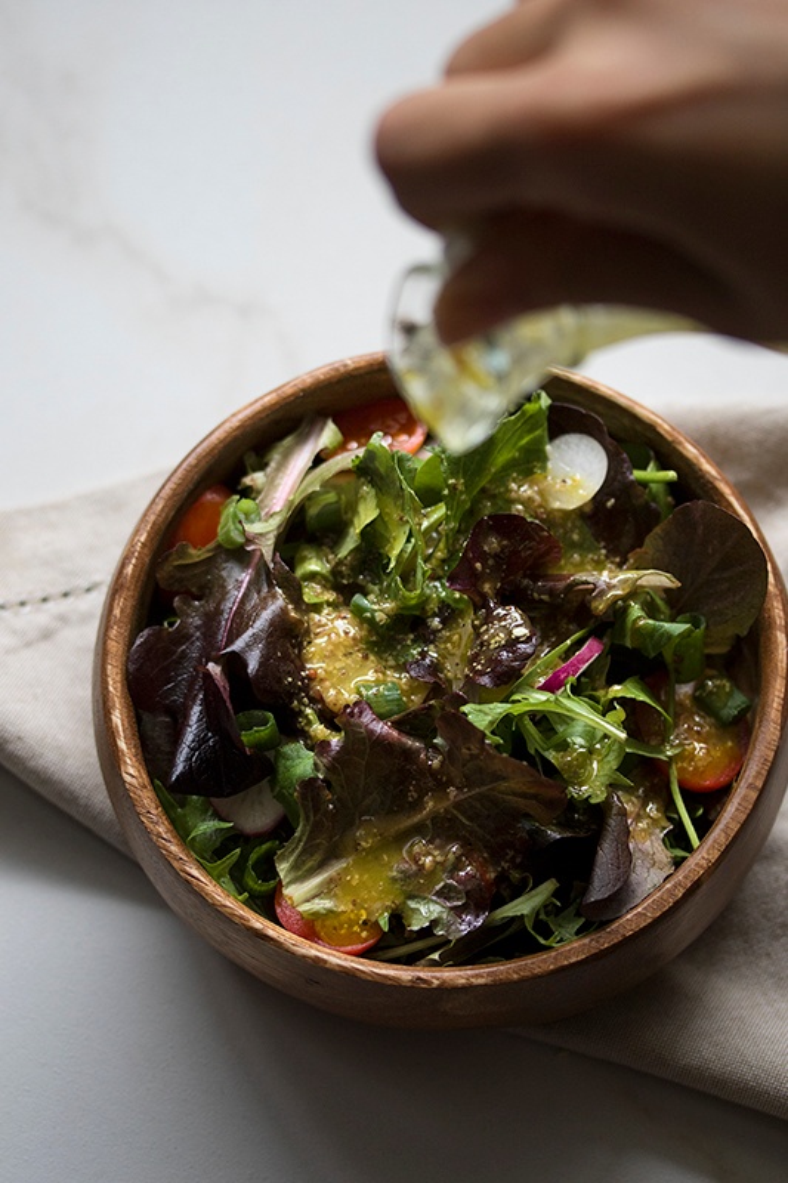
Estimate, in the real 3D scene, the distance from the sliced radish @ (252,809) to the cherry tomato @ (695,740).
Estimated: 119 mm.
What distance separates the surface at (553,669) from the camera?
Maybe 538 mm.
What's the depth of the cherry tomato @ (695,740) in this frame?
About 551 mm from the camera.
